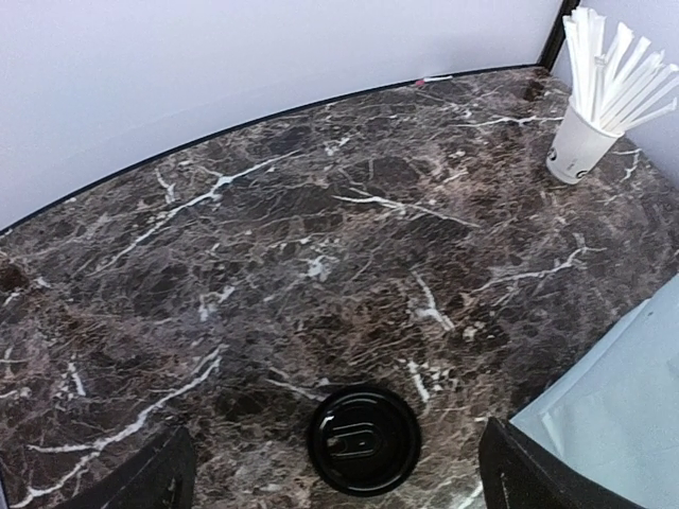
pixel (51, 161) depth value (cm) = 37
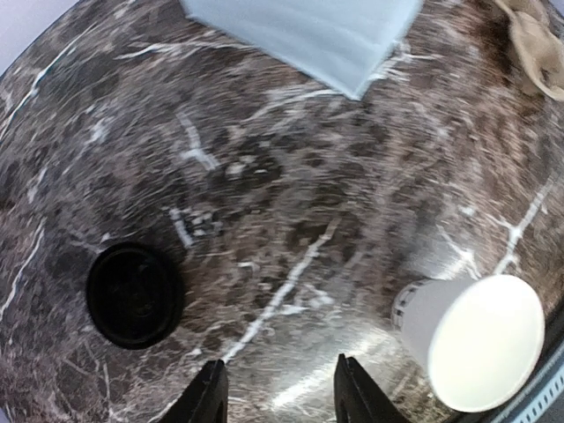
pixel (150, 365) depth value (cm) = 25
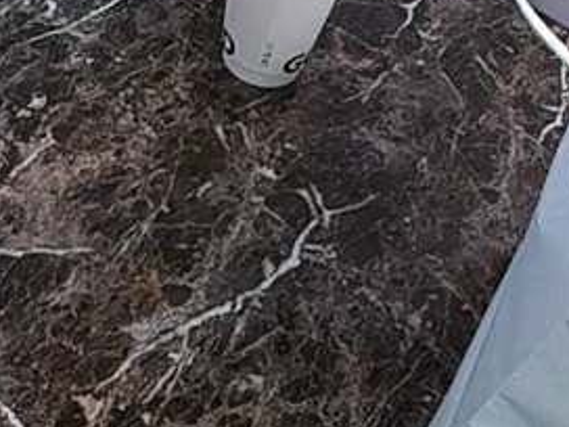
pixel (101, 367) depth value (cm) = 37
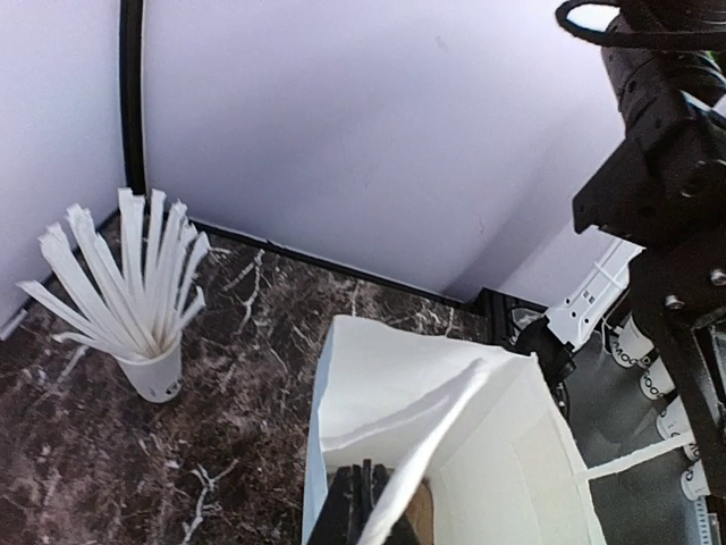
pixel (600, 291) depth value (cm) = 39
